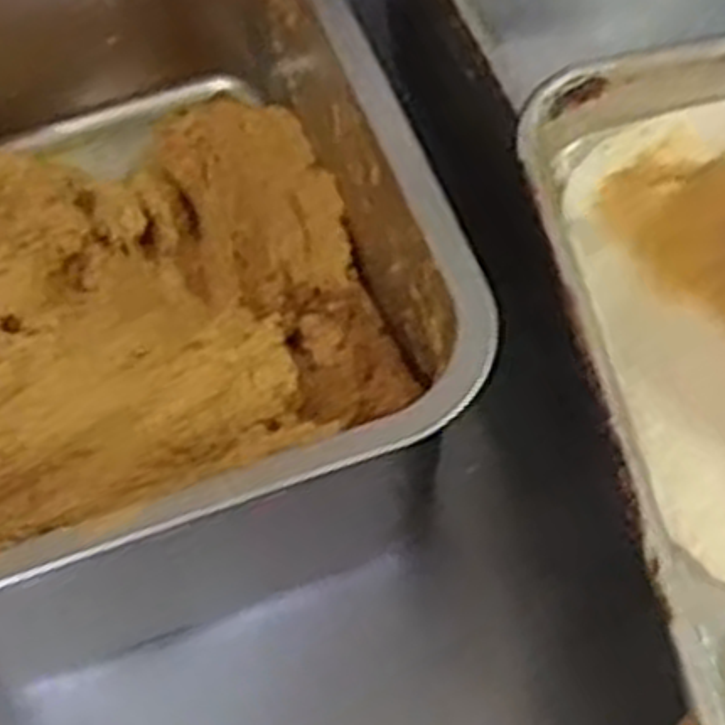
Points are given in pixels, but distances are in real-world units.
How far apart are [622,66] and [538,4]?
11.4 cm

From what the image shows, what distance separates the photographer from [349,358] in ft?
1.75

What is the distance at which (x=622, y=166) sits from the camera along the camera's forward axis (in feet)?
1.58

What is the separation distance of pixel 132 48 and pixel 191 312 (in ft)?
0.66

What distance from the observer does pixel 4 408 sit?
498mm

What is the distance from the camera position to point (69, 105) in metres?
0.74

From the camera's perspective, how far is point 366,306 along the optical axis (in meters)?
0.59

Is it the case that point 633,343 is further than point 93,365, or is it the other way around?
point 93,365

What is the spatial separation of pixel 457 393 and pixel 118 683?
0.20 meters

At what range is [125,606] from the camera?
0.54 meters

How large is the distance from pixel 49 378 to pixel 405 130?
17.0 cm

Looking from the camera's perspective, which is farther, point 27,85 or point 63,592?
point 27,85

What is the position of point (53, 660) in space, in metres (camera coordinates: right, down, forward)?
(-0.130, 0.125, 0.533)

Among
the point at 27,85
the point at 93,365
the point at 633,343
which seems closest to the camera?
the point at 633,343

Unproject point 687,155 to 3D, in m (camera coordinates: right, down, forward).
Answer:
(0.124, -0.078, 0.486)

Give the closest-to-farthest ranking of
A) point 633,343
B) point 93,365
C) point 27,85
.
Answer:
point 633,343 < point 93,365 < point 27,85

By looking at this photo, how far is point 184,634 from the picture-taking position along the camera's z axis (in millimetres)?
548

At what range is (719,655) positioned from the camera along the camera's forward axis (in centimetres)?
38.4

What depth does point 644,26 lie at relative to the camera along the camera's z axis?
1.894 ft

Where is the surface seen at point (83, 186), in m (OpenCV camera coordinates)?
(-0.143, -0.090, 0.661)

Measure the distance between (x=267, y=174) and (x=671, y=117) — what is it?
8.64 inches

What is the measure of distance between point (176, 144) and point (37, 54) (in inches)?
4.14

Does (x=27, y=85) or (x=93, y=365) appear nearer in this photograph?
(x=93, y=365)
